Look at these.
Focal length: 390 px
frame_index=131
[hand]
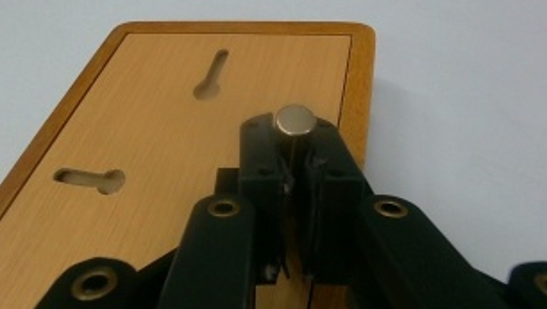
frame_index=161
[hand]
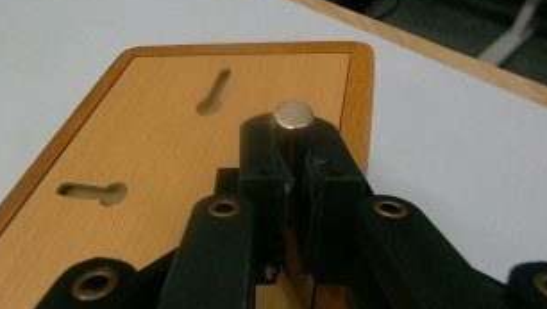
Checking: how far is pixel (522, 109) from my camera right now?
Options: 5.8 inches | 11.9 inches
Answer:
11.9 inches
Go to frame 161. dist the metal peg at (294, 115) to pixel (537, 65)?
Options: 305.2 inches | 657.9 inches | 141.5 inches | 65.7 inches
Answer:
65.7 inches
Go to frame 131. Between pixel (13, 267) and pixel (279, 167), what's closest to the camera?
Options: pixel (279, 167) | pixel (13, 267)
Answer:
pixel (279, 167)
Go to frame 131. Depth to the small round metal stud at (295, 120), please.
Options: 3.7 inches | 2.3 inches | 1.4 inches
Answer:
3.7 inches
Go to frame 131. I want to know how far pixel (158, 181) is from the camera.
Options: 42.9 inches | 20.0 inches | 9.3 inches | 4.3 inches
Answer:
4.3 inches
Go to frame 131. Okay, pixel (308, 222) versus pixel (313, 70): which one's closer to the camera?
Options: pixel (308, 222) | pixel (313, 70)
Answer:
pixel (308, 222)
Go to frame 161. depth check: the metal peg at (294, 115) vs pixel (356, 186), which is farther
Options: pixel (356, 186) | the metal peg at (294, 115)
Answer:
the metal peg at (294, 115)
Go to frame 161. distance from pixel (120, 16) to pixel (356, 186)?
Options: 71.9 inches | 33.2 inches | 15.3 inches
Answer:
15.3 inches
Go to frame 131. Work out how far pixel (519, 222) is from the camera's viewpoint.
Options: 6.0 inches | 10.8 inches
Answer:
6.0 inches
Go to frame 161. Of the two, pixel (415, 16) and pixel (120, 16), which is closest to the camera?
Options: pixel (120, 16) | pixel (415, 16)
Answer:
pixel (120, 16)
